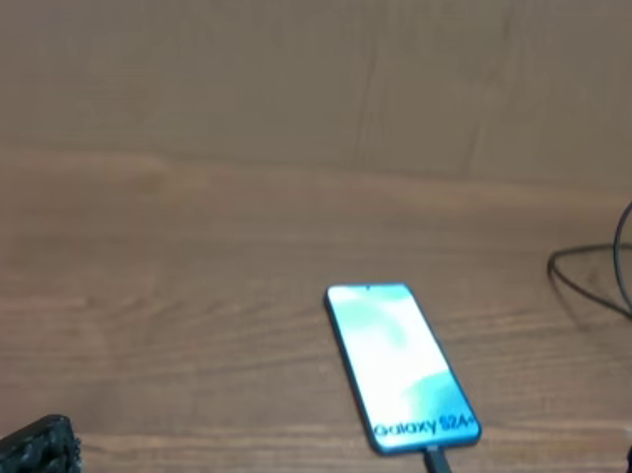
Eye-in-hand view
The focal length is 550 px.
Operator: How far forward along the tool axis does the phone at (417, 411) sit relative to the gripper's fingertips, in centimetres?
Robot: 20.6
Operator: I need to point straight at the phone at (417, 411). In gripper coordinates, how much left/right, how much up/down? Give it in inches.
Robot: 2.0 right and 7.1 down
